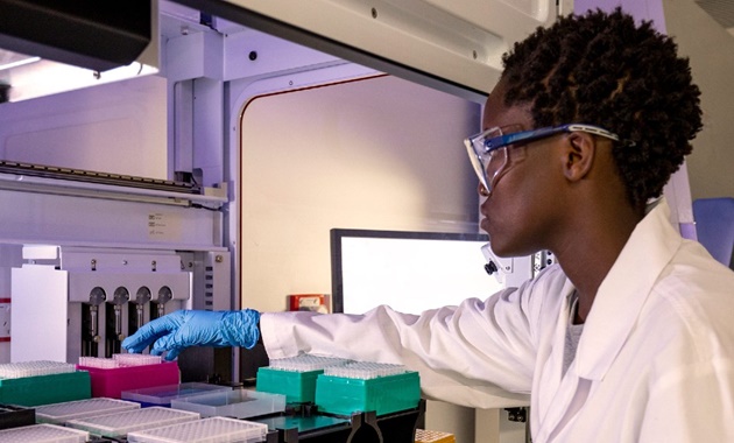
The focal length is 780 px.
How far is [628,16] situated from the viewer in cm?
130

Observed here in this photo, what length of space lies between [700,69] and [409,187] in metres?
1.79

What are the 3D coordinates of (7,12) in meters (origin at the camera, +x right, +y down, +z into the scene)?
(-0.41, -0.24, 0.89)

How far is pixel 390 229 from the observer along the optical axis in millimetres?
3434

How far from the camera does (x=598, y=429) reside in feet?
3.92

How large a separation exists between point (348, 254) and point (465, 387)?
102 cm

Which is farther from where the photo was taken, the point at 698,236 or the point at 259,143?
the point at 698,236

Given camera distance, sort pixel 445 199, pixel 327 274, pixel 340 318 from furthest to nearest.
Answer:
pixel 445 199 → pixel 327 274 → pixel 340 318

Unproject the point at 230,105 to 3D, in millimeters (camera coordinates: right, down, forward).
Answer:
(-493, -417, 2807)

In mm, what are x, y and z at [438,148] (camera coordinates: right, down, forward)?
(355, -361, 3869)

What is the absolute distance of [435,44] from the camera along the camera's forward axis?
57.1 inches

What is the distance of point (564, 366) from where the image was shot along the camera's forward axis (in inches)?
56.6

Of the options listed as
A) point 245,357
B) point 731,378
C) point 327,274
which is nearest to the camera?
point 731,378

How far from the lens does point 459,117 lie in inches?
158

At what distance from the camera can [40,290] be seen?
2.07 m

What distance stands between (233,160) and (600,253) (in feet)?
5.55

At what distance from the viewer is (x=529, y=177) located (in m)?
1.34

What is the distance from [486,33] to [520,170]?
0.36m

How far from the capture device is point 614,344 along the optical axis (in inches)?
47.8

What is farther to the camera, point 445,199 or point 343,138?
point 445,199

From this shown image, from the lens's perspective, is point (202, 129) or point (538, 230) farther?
point (202, 129)

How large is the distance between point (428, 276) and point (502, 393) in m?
1.29

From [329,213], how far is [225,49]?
761 millimetres
